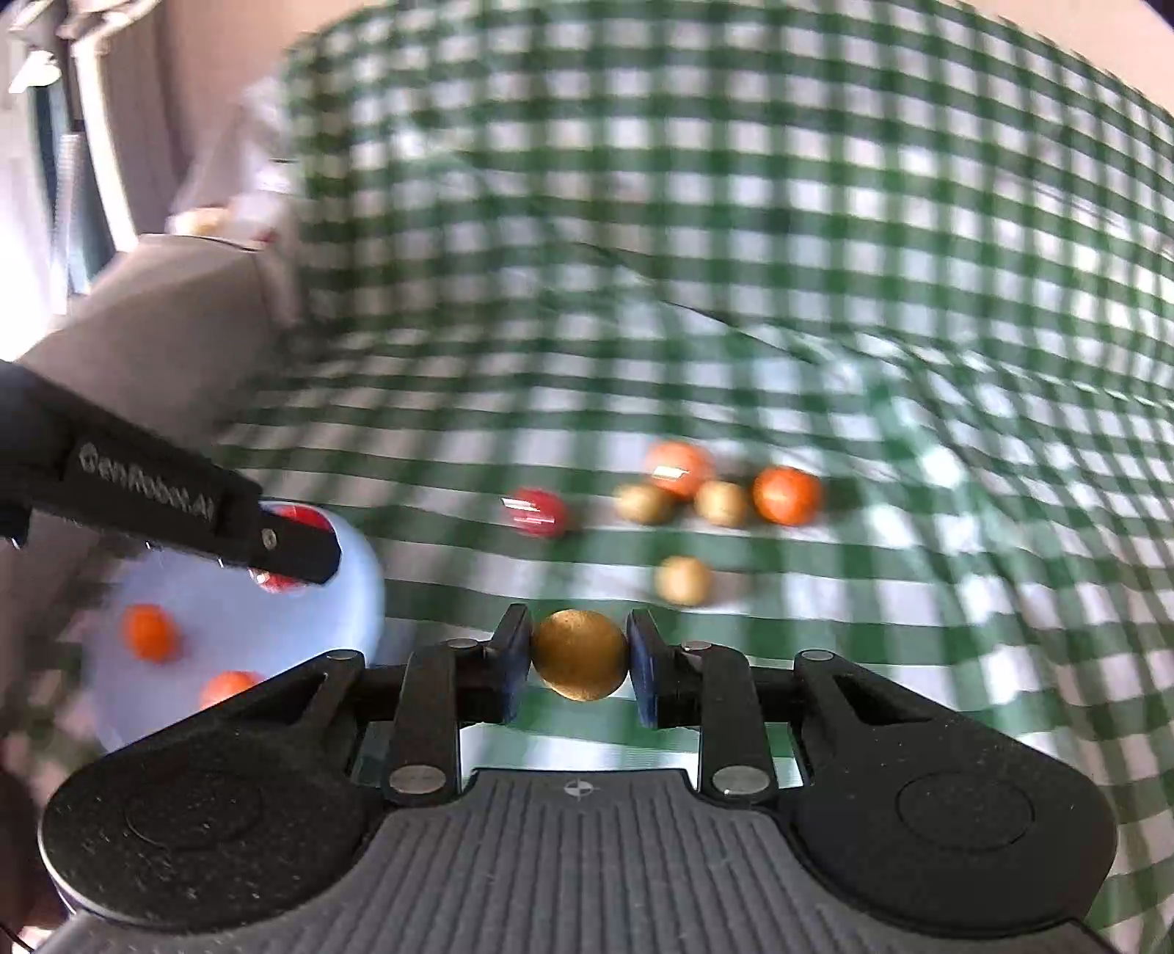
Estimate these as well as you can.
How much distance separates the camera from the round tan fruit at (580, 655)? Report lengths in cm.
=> 12.0 cm
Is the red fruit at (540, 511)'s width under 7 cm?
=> yes
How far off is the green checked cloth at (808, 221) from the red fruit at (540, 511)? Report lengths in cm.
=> 39.0 cm
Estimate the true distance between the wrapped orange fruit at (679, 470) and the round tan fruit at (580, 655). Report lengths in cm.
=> 22.4 cm
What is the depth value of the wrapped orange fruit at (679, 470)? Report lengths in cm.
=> 33.1 cm
